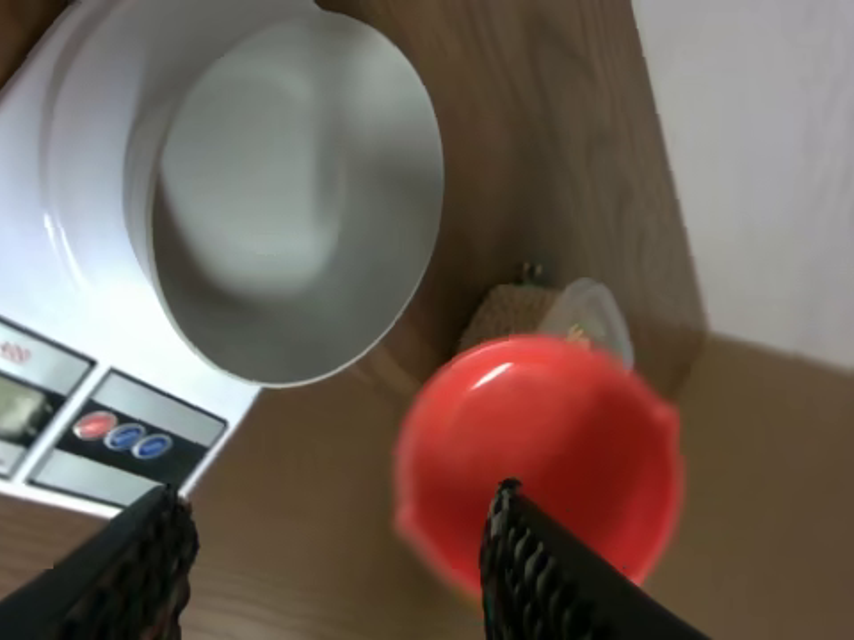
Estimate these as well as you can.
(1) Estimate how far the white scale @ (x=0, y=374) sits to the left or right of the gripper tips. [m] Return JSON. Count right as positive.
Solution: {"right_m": -0.117}
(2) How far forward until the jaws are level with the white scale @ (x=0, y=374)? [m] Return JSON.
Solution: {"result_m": 0.099}
